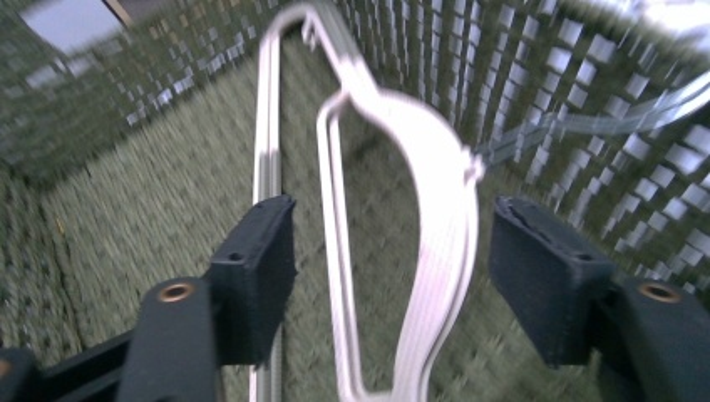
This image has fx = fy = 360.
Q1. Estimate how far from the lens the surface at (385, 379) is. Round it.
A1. It's 18 cm away.

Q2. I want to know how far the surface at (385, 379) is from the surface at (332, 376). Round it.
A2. They're about 3 cm apart.

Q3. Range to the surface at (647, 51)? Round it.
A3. Around 11 cm.

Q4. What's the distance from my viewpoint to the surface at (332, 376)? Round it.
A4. 19 cm, roughly.

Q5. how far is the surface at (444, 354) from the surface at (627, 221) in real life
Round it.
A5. Best guess: 11 cm.

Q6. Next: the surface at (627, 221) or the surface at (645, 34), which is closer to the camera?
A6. The surface at (645, 34).

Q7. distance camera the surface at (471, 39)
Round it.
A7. Approximately 17 cm.

